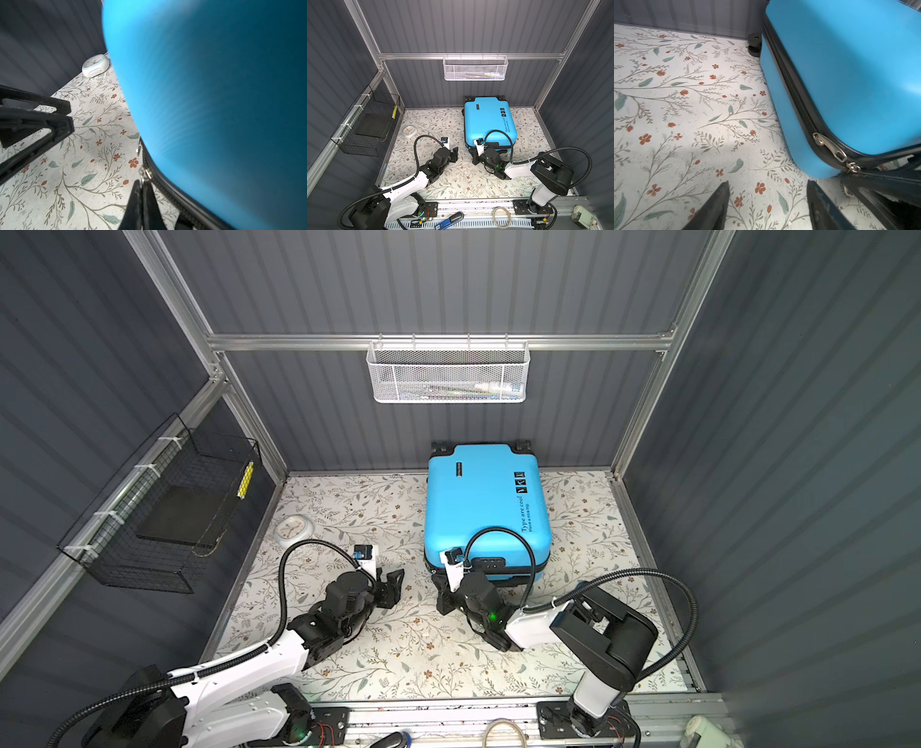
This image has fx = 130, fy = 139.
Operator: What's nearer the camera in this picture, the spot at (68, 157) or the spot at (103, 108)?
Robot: the spot at (68, 157)
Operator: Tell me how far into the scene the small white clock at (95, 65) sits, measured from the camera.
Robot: roughly 43 cm
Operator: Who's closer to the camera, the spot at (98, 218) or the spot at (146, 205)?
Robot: the spot at (146, 205)
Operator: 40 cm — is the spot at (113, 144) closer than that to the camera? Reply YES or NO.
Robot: YES
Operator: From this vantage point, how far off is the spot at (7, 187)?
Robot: roughly 24 cm
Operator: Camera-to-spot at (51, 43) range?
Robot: roughly 46 cm
